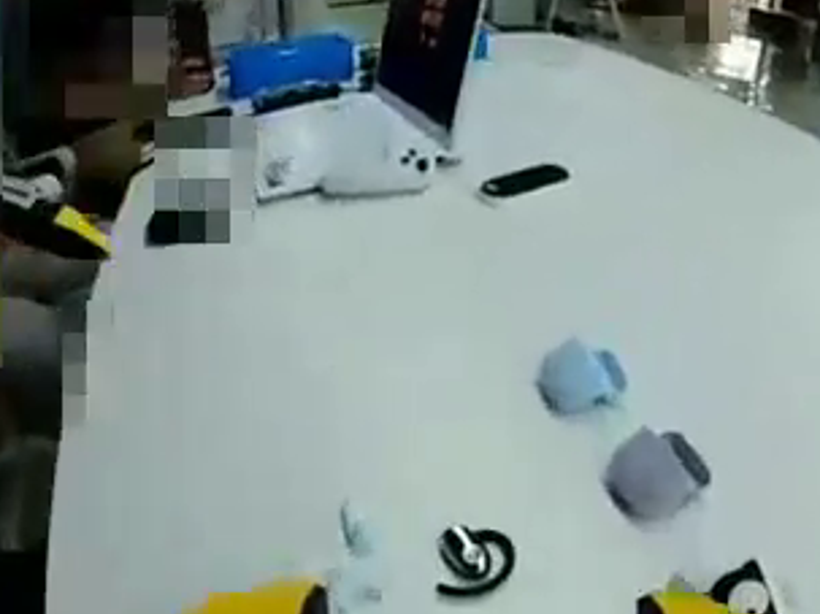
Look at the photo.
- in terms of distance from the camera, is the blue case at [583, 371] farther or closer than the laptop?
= closer
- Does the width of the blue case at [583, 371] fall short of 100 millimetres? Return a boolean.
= True
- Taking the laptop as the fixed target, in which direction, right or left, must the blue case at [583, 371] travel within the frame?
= left
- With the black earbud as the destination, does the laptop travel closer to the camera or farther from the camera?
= closer
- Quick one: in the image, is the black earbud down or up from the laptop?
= down
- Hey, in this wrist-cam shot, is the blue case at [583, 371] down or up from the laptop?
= down
